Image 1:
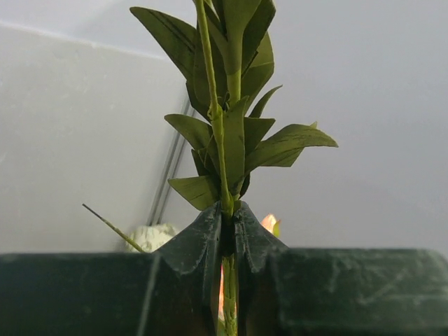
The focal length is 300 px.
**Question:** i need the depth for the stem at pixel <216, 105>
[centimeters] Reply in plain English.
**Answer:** From the lens, the stem at pixel <216, 105> is about 11.8 cm away.

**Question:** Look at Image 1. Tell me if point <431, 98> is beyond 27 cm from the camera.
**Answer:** Yes.

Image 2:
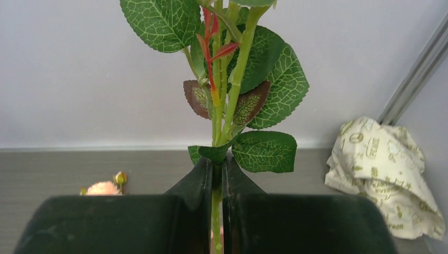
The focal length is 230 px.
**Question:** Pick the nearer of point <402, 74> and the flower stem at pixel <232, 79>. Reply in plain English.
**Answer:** Point <402, 74> and the flower stem at pixel <232, 79> differ in depth, and the closer of them is the flower stem at pixel <232, 79>.

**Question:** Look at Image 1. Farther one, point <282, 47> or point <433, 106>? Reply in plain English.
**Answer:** Of point <282, 47> and point <433, 106>, the more remote from the camera is point <282, 47>.

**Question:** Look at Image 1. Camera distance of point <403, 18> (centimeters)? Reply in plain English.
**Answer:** The image puts point <403, 18> at a depth of 55.2 cm.

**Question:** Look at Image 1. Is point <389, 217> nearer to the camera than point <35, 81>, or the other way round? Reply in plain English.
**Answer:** Comparing how far point <35, 81> and point <389, 217> are from the camera, the nearer is point <35, 81>.

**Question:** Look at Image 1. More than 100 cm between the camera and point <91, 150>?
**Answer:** No.

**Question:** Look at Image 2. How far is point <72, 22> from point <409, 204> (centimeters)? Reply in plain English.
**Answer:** The direct distance between point <72, 22> and point <409, 204> works out to 77.8 cm.

